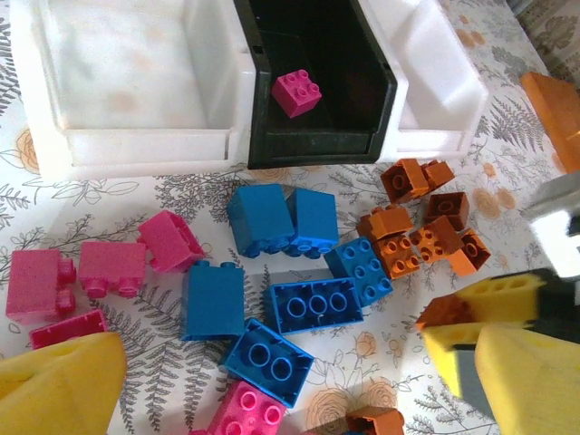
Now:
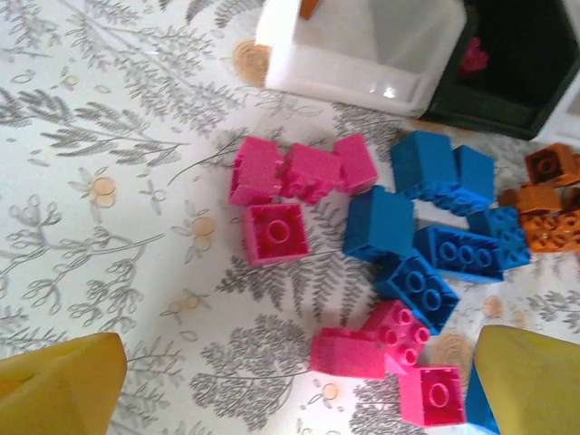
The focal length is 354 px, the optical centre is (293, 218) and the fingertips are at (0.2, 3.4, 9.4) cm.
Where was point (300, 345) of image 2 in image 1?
out of view
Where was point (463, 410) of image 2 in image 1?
out of view
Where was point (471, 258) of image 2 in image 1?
[324, 306]
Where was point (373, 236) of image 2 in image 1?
[194, 324]
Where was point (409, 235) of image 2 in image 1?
[240, 307]
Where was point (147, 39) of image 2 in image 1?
out of view
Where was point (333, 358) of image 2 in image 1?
out of view
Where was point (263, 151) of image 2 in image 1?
[40, 264]
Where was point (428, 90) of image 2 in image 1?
[241, 143]
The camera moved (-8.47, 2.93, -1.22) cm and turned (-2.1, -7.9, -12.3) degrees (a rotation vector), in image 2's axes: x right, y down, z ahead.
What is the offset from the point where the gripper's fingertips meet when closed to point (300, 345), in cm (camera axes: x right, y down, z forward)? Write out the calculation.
Same point in image 1: out of view, so can't triangulate
Estimated depth ≈ 20.7 cm
Right of the camera = (x - centre x) × depth / focal length = (300 - 293) × 20.7 / 354 = 0.4 cm
Down from the camera = (y - centre y) × depth / focal length = (345 - 218) × 20.7 / 354 = 7.4 cm
Offset = (right, down, depth) - fingertips = (0.4, 7.4, 20.7) - (0.2, 3.4, 9.4) = (0.2, 4.0, 11.3) cm
Between the fingers? no
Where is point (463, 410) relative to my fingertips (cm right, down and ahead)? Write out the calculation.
Same point in image 1: out of view, so can't triangulate
Estimated depth ≈ 20.8 cm
Right of the camera ≈ 10.1 cm
Down from the camera ≈ 11.4 cm
Offset = (right, down, depth) - fingertips = (10.1, 11.4, 20.8) - (0.2, 3.4, 9.4) = (9.9, 8.0, 11.4) cm
Between the fingers? no
